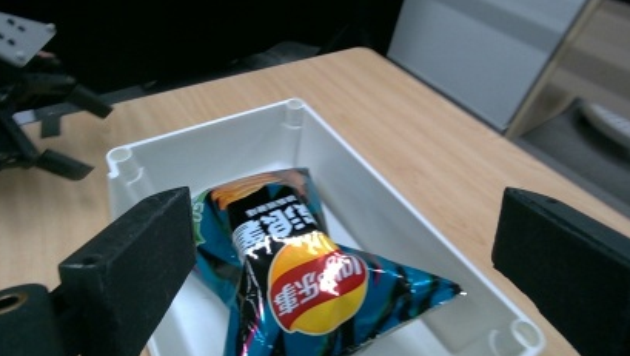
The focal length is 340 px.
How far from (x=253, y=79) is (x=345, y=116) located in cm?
16.2

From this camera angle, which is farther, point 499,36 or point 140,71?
point 499,36

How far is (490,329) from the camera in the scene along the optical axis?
23.2cm

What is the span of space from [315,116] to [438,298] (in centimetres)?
20.4

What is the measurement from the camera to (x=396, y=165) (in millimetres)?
421

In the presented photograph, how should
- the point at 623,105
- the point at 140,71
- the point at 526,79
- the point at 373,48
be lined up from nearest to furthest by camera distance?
the point at 140,71 → the point at 623,105 → the point at 526,79 → the point at 373,48

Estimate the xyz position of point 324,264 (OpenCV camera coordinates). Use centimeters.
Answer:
(0.5, 4.9, 18.9)

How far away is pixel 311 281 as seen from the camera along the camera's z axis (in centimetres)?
18.5

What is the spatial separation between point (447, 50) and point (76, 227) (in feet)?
5.048

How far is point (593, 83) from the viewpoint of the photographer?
3.734 ft

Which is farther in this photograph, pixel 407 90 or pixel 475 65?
pixel 475 65

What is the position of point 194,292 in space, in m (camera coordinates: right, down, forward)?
(-0.102, 0.097, 0.284)

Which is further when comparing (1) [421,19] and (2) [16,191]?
(1) [421,19]

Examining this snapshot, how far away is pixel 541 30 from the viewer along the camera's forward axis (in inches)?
45.82

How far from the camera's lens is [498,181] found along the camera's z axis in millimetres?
419

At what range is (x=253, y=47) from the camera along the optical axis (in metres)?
1.191

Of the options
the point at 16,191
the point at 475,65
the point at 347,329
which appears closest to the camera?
the point at 347,329

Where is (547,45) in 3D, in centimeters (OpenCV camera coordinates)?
(82.0, -46.7, 116.9)

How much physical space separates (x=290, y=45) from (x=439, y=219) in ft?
3.678

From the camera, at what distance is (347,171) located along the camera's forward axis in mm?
318

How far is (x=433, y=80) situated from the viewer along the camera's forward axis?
62.69 inches

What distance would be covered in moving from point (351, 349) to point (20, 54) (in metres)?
0.338

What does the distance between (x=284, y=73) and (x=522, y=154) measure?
377 millimetres
